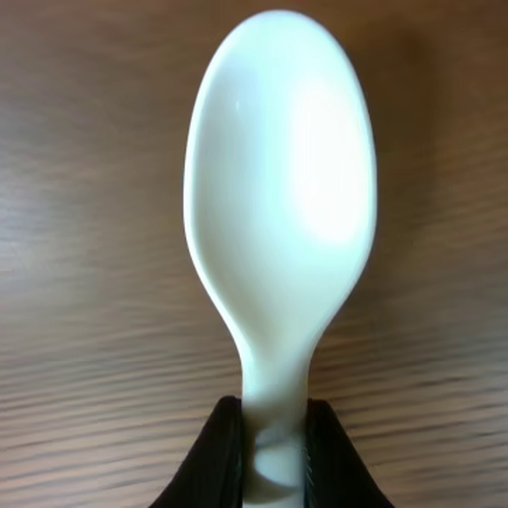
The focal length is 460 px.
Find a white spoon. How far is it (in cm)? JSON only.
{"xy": [280, 170], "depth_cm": 8.8}
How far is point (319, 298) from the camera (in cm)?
8.7
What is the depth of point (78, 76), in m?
0.101
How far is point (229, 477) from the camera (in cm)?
6.5
